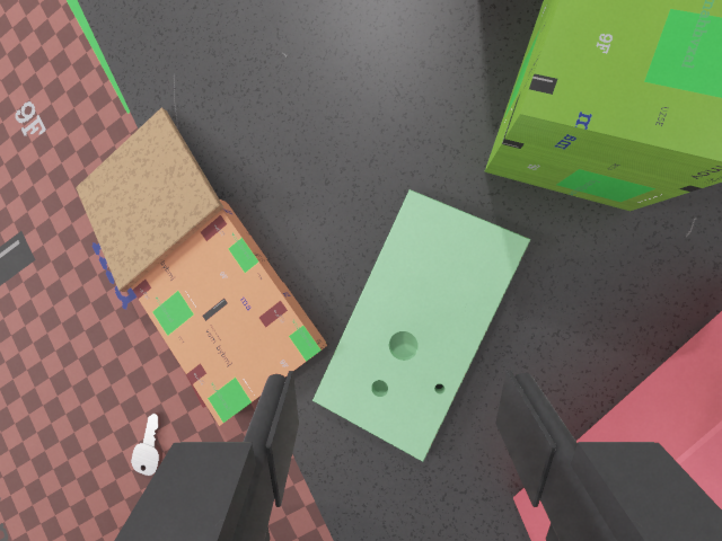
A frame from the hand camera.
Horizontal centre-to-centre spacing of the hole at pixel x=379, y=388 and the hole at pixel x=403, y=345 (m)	0.027
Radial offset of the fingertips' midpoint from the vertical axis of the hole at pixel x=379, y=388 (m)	0.027
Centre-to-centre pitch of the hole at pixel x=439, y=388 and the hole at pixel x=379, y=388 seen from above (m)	0.032
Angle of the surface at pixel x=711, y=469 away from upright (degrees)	90
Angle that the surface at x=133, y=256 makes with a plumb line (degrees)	79
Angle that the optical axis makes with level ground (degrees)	80
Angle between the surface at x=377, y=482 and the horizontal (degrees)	0
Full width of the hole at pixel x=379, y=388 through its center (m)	0.009
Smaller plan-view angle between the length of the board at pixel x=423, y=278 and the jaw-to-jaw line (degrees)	65
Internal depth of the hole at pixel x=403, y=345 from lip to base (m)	0.007
